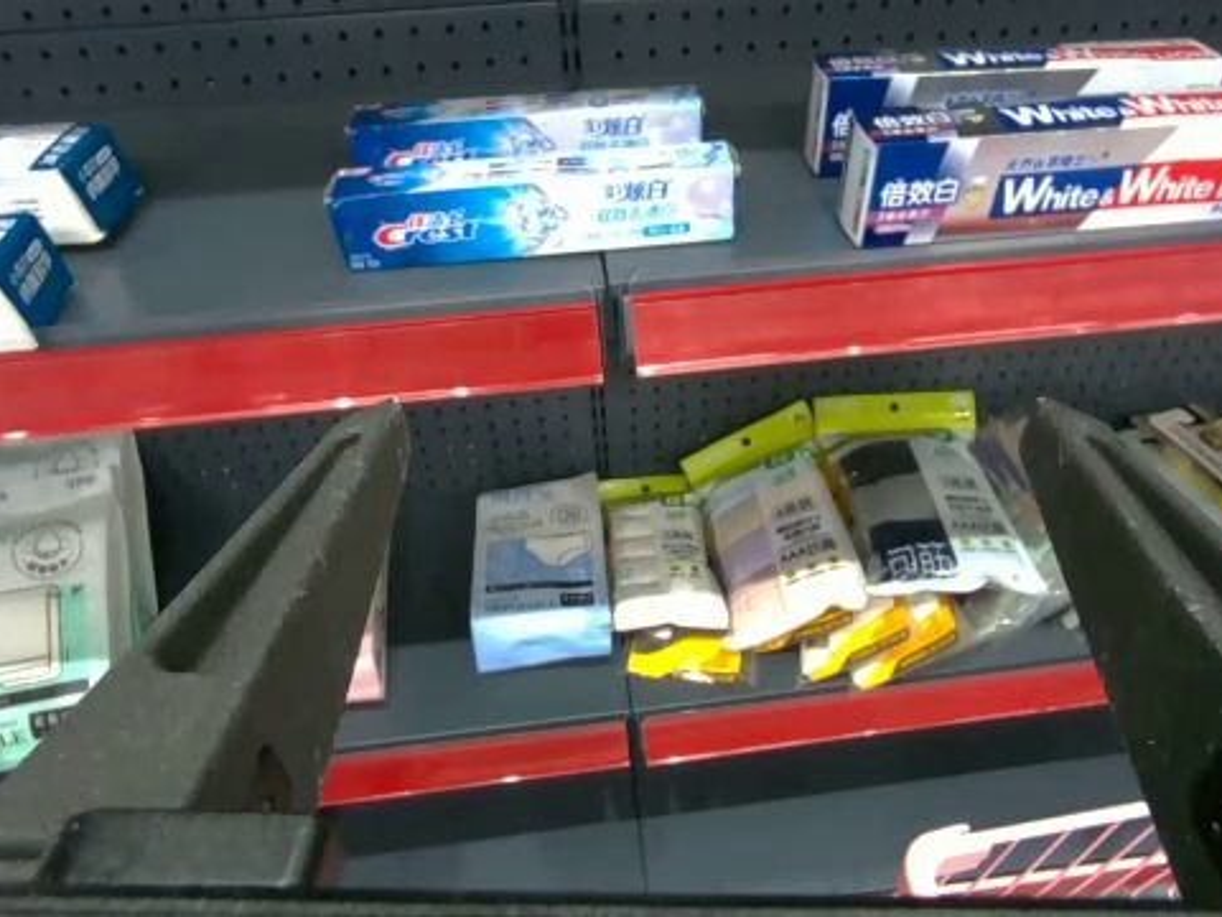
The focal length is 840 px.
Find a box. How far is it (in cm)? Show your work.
Location: (1172, 156)
Edge pixels: (1076, 100), (1084, 227)
Apparent size = √((1084 - 1076)² + (227 - 100)²) = 127 px
Physical size ≈ 6.3 cm
Distance = focal length × physical size / apparent size = 840 × 6.3 / 127 = 41.7 cm
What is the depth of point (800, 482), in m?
0.786
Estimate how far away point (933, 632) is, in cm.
68.7
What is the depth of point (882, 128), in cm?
39.6
